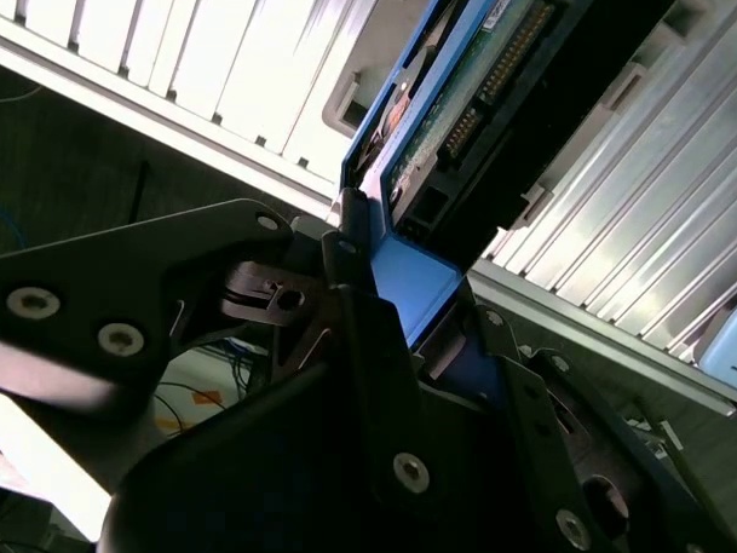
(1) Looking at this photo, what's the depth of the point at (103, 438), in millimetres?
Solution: Looks like 67 millimetres.
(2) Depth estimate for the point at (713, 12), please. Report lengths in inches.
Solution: Looks like 14.2 inches.
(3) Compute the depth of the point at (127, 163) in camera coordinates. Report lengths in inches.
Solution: Looks like 49.7 inches.
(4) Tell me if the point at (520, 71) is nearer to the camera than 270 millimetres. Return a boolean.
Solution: true
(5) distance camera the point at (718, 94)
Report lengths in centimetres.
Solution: The depth is 39.1 centimetres.
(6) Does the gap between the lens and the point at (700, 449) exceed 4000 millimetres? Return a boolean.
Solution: false
